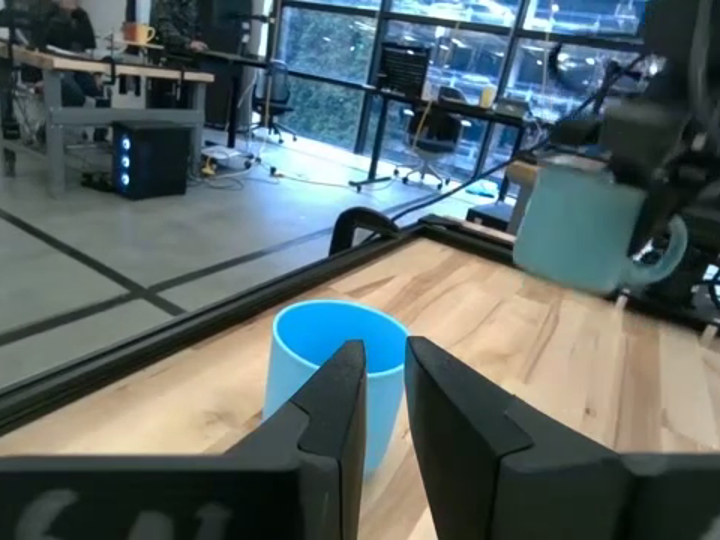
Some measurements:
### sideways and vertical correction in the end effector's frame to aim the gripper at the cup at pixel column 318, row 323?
left 2.4 centimeters, then down 8.6 centimeters

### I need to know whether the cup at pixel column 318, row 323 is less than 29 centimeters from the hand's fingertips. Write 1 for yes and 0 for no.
1

